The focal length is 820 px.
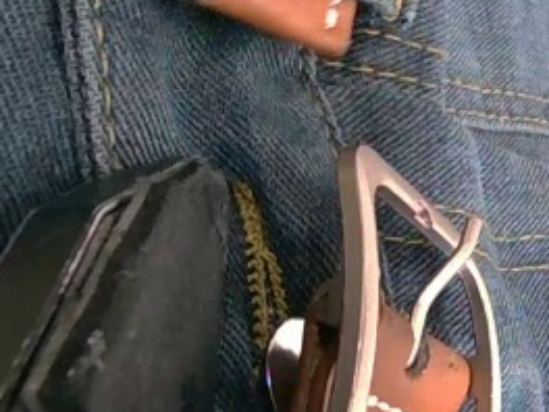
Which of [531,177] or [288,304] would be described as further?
[531,177]

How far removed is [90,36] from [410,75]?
51 mm

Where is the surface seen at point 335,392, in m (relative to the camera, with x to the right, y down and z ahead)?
(0.007, 0.020, 0.089)

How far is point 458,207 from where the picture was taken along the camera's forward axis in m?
0.123

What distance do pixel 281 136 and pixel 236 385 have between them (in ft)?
0.117

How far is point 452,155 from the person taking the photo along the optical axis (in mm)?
126

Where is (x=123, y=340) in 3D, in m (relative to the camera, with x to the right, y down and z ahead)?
(-0.012, 0.011, 0.069)

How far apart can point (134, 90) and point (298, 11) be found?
0.023 metres

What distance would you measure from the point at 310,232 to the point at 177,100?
25 mm

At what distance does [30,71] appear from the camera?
0.319 ft

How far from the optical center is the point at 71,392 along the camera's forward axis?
0.062 meters

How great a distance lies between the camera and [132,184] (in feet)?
0.269

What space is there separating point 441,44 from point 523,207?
1.33 inches

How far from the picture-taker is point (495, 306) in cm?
12.3

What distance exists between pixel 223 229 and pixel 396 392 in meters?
0.029

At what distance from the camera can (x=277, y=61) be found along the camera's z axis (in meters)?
0.117

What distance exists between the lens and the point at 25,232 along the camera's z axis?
0.251ft

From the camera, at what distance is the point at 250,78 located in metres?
0.113

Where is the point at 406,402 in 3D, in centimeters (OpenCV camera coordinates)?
(1.6, 2.4, 9.8)

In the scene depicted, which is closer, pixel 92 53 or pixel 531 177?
pixel 92 53
